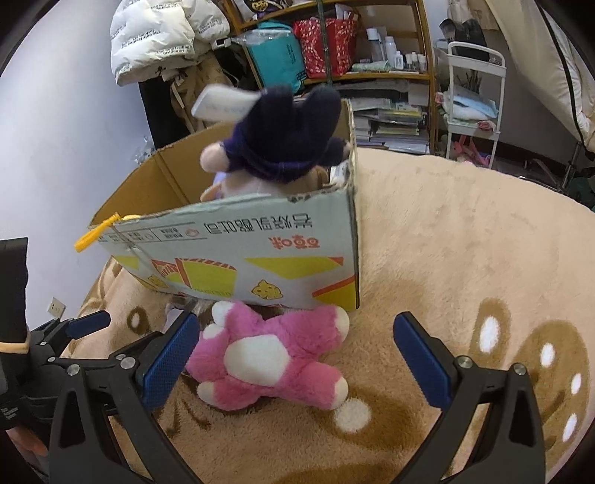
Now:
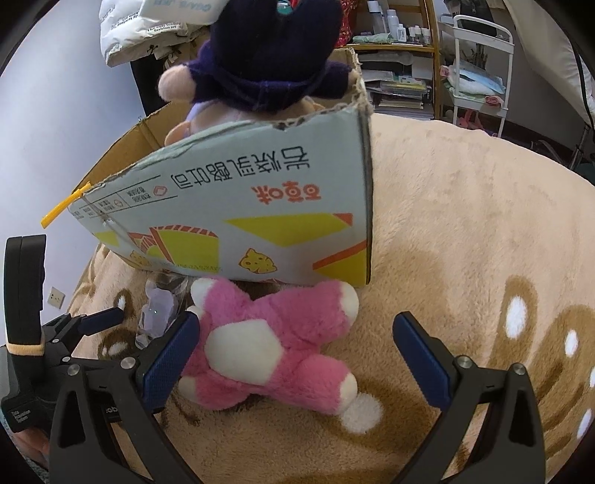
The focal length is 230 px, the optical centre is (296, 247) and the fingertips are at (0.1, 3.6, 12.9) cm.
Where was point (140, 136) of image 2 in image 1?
[155, 167]
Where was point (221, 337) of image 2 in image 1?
[238, 349]
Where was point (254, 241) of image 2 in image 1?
[266, 274]
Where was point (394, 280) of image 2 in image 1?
[381, 305]
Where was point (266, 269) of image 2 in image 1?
[274, 296]
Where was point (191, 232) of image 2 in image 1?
[214, 265]
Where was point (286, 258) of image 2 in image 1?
[291, 288]
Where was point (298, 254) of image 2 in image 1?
[301, 285]
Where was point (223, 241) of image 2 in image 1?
[240, 273]
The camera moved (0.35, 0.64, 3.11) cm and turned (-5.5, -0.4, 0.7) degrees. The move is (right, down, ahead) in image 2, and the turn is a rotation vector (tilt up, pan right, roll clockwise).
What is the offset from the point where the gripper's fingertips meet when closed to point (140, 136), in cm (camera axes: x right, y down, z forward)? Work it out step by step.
Match in image 1: (155, 167)
Lens distortion: too large to triangulate
Depth by eye ~ 20.2 cm
Right of the camera ~ -18.4 cm
Down from the camera ~ -13.1 cm
Offset = (right, down, depth) - fingertips = (-18.4, -13.1, 20.2) - (0.1, 3.6, 12.9) = (-18.5, -16.7, 7.3) cm
Between the fingers? no
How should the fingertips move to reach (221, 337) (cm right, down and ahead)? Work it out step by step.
Match in image 1: (238, 349)
Lens distortion: small
Corrected for the turn = (238, 349) rotated by (5.5, 0.4, -0.7) degrees = (243, 324)
Shift in x = 243 - 221 = 22 px
Pixels from centre = 243 - 296 = -53 px
Depth = (focal length * move right - pixels from centre * move ahead) / shift = (230 * 0.35 - (-53) * 3.11) / 22 = (80.5 - (-164.83)) / 22 = 245.33 / 22 = 11.2 cm
Right of the camera ~ -4.0 cm
Down from the camera ~ 4.9 cm
Offset = (right, down, depth) - fingertips = (-4.0, 4.9, 11.2) - (0.1, 3.6, 12.9) = (-4.1, 1.3, -1.7) cm
Between the fingers? maybe
